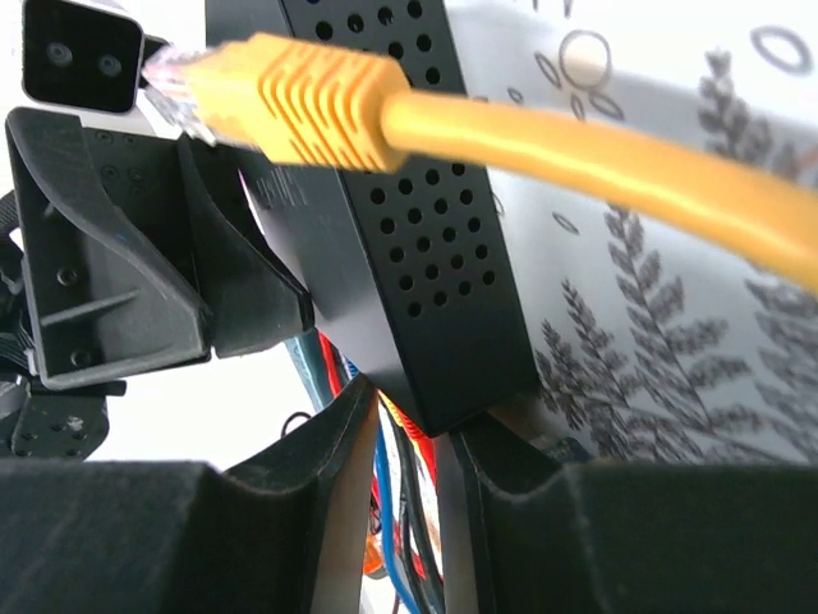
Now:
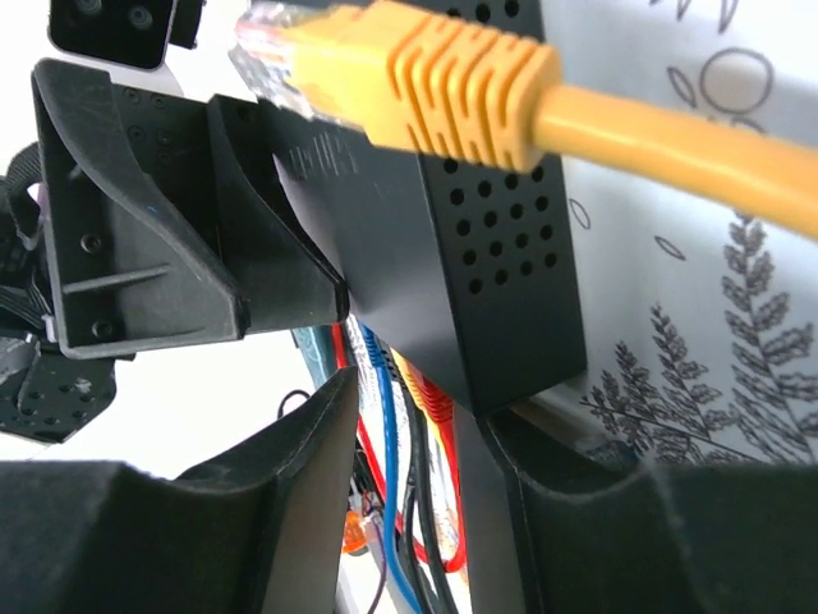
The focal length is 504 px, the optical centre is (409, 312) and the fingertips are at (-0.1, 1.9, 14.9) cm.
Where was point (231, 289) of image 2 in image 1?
[194, 304]
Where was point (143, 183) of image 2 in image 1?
[113, 214]
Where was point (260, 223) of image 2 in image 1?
[229, 245]
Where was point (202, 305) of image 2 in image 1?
[169, 322]
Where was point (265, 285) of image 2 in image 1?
[237, 303]
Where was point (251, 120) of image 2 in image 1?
[220, 155]
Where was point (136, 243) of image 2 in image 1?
[109, 272]
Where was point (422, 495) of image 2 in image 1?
[414, 510]
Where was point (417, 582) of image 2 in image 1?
[419, 597]
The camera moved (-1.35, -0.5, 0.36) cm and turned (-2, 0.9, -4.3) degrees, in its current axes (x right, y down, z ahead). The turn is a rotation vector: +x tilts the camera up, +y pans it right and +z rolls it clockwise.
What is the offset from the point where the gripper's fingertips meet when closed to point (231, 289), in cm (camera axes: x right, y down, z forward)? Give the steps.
Same point in image 1: (194, 304)
Lens distortion: small
Without the rotation = (194, 304) rotated by (2, -0.9, 4.3) degrees = (186, 270)
Disparity in x = 186 − 231 = -45 px
Pixels from centre = 186 − 409 = -223 px
Depth = (focal length × move right − pixels from centre × move ahead) / disparity = (504 × (-1.35) − (-223) × 0.36) / (-45) = (-680.4 − (-80.28)) / (-45) = -600.12 / (-45) = 13.3 cm
Right of the camera = (x − centre x) × depth / focal length = (231 − 409) × 13.3 / 504 = -4.7 cm
Down from the camera = (y − centre y) × depth / focal length = (289 − 312) × 13.3 / 504 = -0.6 cm
From the fingertips = (right, down, depth) − fingertips = (-4.7, -0.6, 13.3) − (-0.1, 1.9, 14.9) = (-4.6, -2.5, -1.6) cm
Would closing now pinch that exact spot? no
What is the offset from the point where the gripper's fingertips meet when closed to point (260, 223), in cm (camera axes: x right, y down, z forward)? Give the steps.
Same point in image 1: (229, 245)
Lens distortion: small
Without the rotation = (229, 245) rotated by (2, -0.9, 4.3) degrees = (225, 213)
Disparity in x = 225 − 260 = -35 px
Pixels from centre = 225 − 409 = -184 px
Depth = (focal length × move right − pixels from centre × move ahead) / disparity = (504 × (-1.35) − (-184) × 0.36) / (-35) = (-680.4 − (-66.24)) / (-35) = -614.16 / (-35) = 17.5 cm
Right of the camera = (x − centre x) × depth / focal length = (260 − 409) × 17.5 / 504 = -5.2 cm
Down from the camera = (y − centre y) × depth / focal length = (223 − 312) × 17.5 / 504 = -3.1 cm
From the fingertips = (right, down, depth) − fingertips = (-5.2, -3.1, 17.5) − (-0.1, 1.9, 14.9) = (-5.1, -5.0, 2.6) cm
Would closing now pinch that exact spot? no
